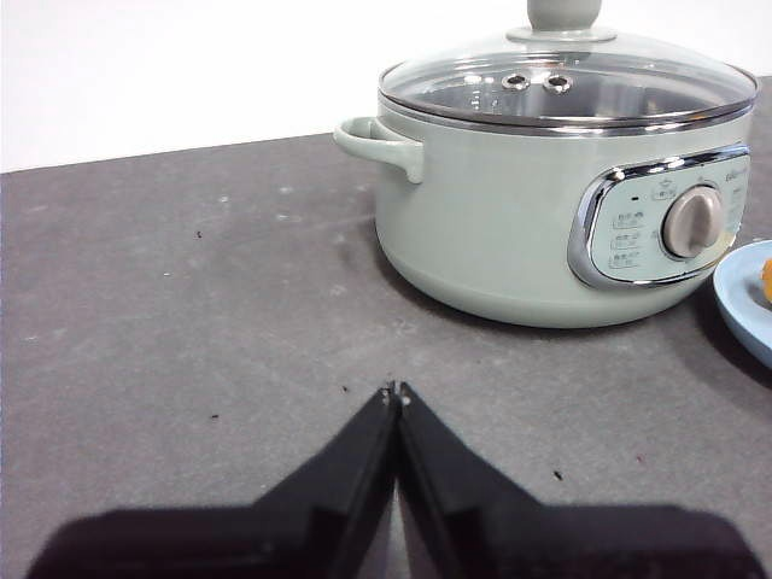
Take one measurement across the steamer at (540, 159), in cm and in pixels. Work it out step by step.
Actual size ≈ 23.8 cm
Edges: (334, 134), (747, 186)
Size in the image = √((747 − 334)² + (186 − 134)²) = 416 px
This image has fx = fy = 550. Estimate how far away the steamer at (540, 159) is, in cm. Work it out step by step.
Distance = focal length × actual size ÷ size in the image = 550 × 23.8 ÷ 416 = 31.5 cm
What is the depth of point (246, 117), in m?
0.742
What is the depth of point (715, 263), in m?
0.332
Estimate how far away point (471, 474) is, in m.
0.087
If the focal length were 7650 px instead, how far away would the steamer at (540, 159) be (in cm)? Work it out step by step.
Distance = focal length × actual size ÷ size in the image = 7650 × 23.8 ÷ 416 = 437.7 cm
